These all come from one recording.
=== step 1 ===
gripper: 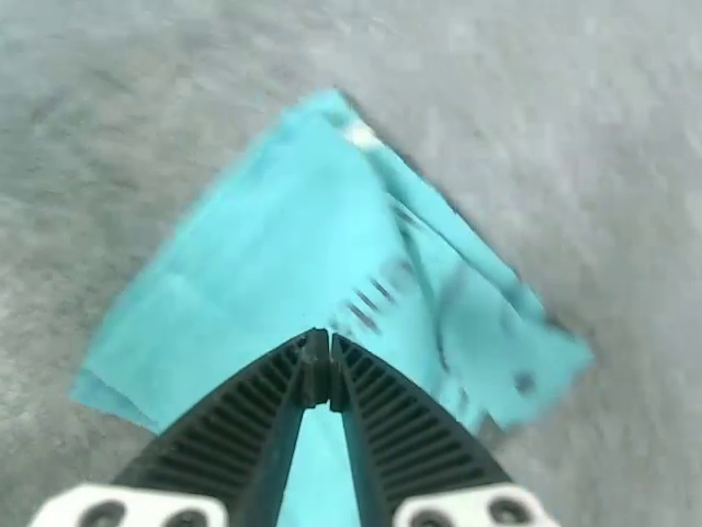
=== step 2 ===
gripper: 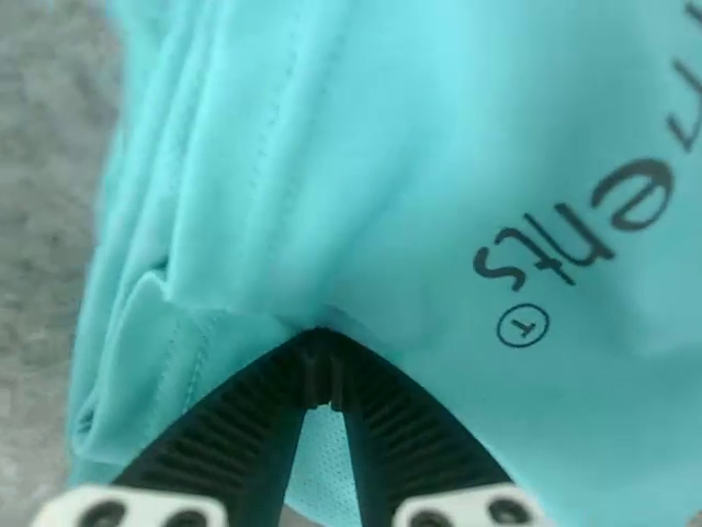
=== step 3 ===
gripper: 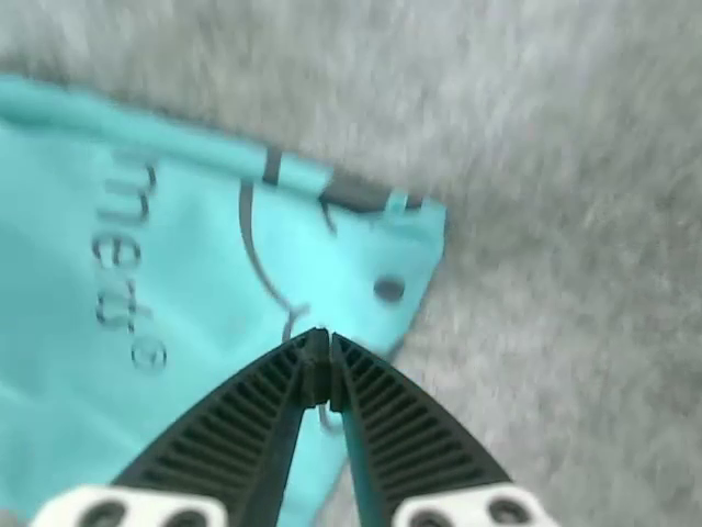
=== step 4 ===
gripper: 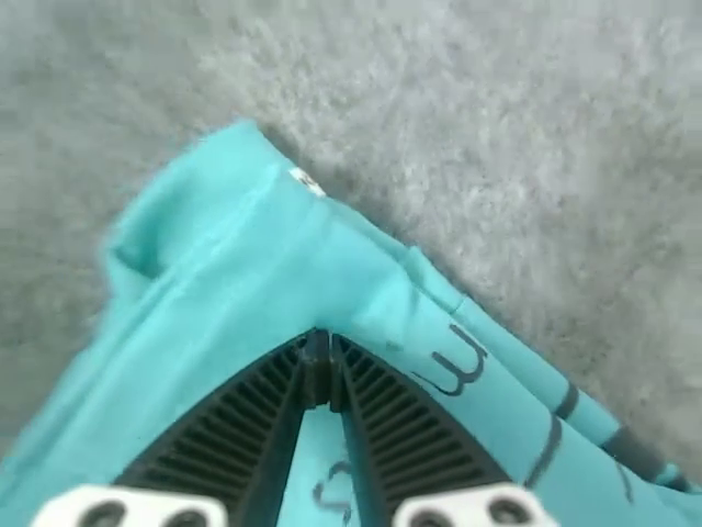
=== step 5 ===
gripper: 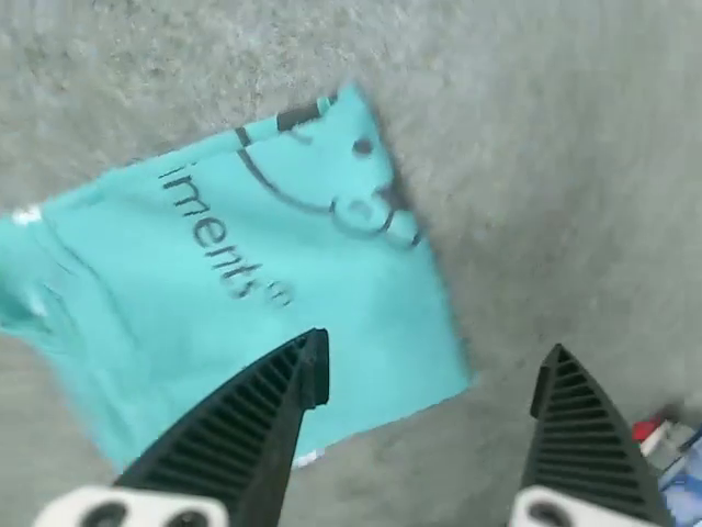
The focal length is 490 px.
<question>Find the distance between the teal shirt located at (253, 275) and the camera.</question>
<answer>9in</answer>
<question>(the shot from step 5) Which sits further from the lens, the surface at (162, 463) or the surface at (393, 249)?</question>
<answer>the surface at (393, 249)</answer>
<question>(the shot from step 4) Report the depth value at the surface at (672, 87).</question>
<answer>6in</answer>
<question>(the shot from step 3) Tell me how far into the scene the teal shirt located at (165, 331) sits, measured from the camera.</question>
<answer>6in</answer>
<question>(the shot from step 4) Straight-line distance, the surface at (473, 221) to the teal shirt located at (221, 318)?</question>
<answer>3in</answer>
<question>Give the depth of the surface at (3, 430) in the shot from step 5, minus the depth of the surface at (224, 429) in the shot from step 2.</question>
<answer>5in</answer>
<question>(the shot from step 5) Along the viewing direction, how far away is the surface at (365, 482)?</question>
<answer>10in</answer>
